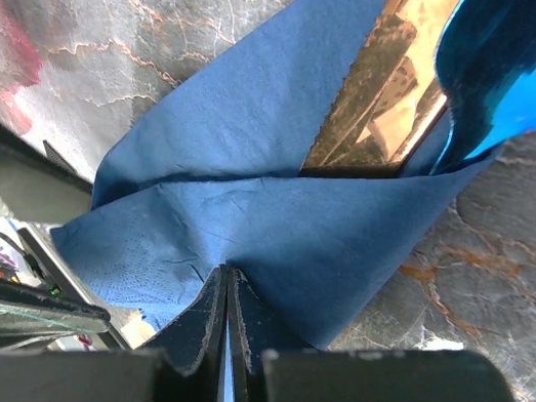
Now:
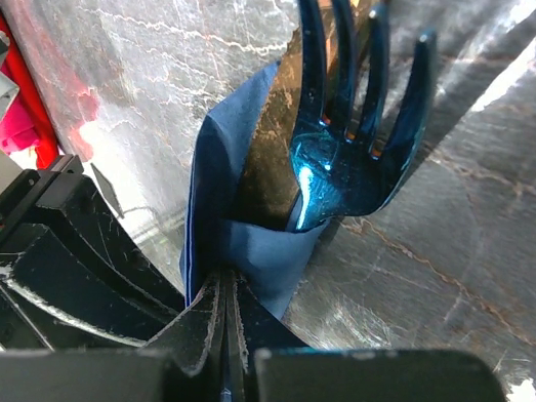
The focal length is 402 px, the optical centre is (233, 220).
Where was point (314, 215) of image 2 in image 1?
moved
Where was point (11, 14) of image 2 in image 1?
out of view
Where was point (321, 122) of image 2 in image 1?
moved
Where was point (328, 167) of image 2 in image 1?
moved
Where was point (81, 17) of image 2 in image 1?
out of view
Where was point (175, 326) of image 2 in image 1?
on the gripper
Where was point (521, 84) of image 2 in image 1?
out of view
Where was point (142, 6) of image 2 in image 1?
out of view
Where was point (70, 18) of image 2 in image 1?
out of view
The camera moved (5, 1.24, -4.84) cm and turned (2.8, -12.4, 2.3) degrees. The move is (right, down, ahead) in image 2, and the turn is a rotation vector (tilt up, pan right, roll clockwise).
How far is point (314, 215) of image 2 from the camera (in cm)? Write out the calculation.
Match in image 1: it moved, so can't triangulate
Depth by eye ≈ 8.9 cm
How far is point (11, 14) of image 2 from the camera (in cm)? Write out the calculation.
Match in image 1: out of view, so can't triangulate
Depth by eye ≈ 28.6 cm
